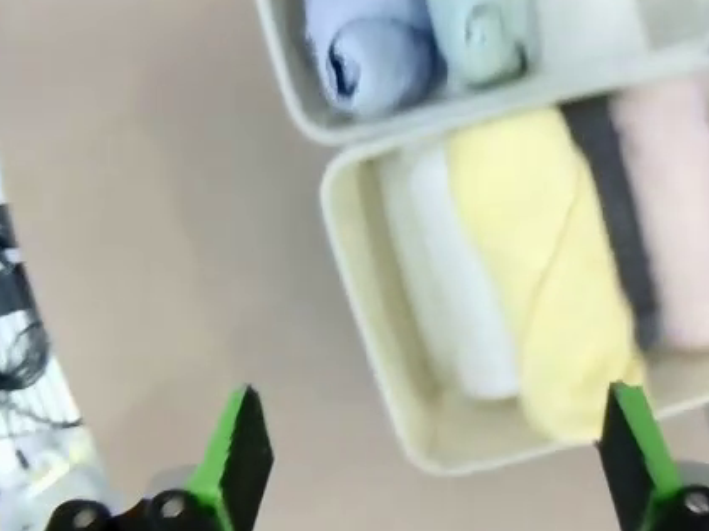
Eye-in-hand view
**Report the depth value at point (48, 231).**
Depth: 553 millimetres.

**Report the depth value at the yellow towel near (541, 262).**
Depth: 352 millimetres.

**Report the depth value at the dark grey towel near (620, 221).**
Depth: 400 millimetres.

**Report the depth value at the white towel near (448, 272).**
Depth: 445 millimetres.

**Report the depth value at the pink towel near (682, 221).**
Depth: 389 millimetres.

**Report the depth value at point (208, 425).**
Depth: 562 millimetres.

